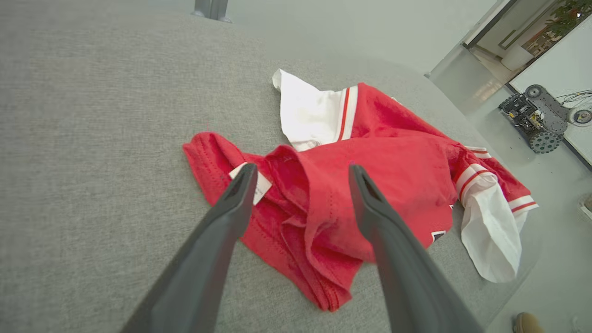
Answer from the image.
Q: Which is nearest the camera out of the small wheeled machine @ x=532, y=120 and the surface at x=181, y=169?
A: Should be the surface at x=181, y=169.
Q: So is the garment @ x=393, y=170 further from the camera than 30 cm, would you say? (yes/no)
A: No.
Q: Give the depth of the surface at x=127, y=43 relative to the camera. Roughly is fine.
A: Depth: 21 cm.
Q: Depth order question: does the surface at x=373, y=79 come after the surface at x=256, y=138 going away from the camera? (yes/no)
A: Yes.
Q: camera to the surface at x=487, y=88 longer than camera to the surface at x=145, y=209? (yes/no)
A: Yes.
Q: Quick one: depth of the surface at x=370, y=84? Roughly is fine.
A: Looks like 38 cm.
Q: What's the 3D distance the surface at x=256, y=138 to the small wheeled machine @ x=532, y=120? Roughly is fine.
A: Around 275 cm.
